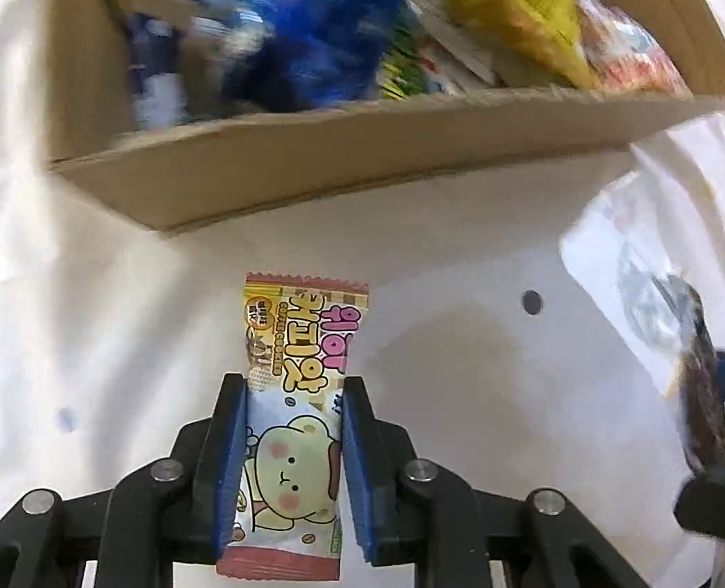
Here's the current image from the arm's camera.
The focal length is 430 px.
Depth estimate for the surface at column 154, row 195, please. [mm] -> It's roughly 96 mm from the lens.
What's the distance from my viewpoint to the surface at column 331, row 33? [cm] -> Roughly 8.3 cm from the viewpoint.
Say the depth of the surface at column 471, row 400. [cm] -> It's about 15.4 cm away.
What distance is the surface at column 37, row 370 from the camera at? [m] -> I'd estimate 0.127 m.
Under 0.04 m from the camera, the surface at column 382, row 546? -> no
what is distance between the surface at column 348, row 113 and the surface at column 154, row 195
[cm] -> Somewhere around 5.5 cm.
